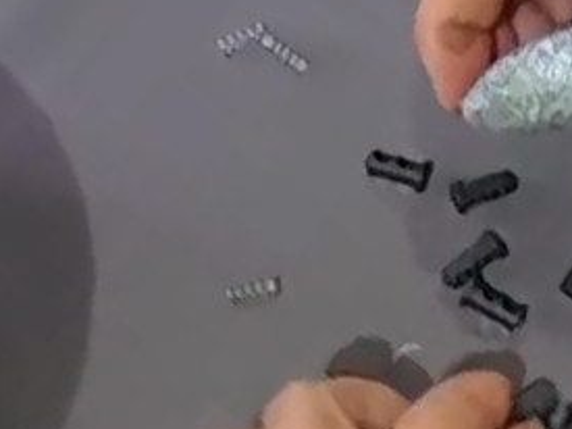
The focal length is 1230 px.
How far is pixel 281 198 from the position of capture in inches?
12.92

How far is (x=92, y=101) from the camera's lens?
1.112ft

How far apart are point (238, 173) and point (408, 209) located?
47 millimetres

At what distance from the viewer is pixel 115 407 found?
322 mm

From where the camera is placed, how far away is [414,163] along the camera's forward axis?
1.051 ft

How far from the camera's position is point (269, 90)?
0.333 meters

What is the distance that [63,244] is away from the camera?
1.093 ft

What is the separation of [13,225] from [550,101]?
0.146 meters

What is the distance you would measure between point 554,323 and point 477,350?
0.069 feet

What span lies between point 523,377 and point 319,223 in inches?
2.65

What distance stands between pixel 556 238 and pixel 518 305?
0.020m

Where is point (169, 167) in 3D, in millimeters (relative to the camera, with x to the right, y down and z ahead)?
(-31, -12, 335)

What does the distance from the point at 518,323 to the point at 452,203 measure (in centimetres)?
3.7

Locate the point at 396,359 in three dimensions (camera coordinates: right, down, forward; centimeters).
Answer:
(2.8, 3.7, 31.4)

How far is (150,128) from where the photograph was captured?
336 mm

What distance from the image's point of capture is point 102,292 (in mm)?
330

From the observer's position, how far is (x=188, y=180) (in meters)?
0.333

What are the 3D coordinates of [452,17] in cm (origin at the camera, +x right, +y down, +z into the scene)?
(3.8, -4.6, 28.4)
